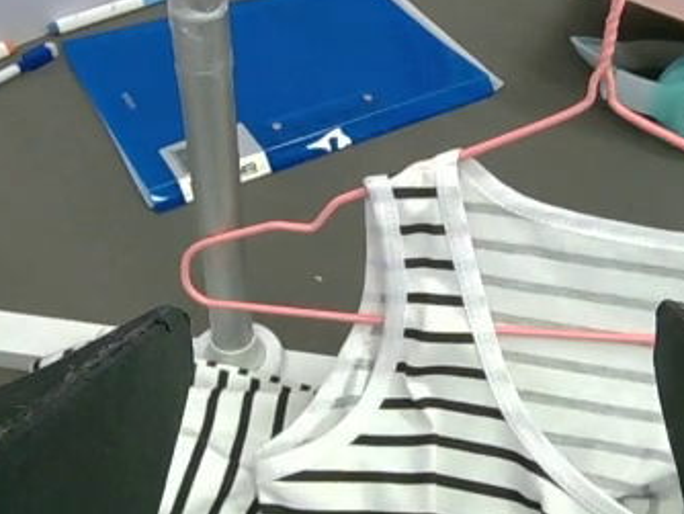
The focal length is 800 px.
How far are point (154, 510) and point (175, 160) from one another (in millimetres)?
515

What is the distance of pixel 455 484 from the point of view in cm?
34.5

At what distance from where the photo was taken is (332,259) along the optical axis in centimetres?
57.5

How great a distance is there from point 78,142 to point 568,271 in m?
0.459

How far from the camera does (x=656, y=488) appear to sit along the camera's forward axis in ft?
1.211

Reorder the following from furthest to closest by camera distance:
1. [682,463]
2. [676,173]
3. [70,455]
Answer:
1. [676,173]
2. [682,463]
3. [70,455]

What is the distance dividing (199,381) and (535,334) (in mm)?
206

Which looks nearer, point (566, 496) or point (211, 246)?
point (566, 496)

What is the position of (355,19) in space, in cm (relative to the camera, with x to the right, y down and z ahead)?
(1.4, -23.4, 77.9)

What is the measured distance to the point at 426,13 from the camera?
2.628ft

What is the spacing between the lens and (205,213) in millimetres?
396

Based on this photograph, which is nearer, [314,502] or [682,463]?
[682,463]

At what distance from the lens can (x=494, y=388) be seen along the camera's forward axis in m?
0.329

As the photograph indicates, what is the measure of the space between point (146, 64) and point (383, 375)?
481mm

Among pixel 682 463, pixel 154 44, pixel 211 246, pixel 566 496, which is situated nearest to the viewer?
pixel 682 463

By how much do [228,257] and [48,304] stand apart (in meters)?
0.192

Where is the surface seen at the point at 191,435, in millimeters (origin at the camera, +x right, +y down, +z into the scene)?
(-78, 93, 431)

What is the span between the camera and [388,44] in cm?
75.1

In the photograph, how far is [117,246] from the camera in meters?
0.584

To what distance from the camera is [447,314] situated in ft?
1.073

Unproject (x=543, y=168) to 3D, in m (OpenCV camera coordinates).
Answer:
(0.165, -0.072, 0.641)

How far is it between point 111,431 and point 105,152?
0.569m
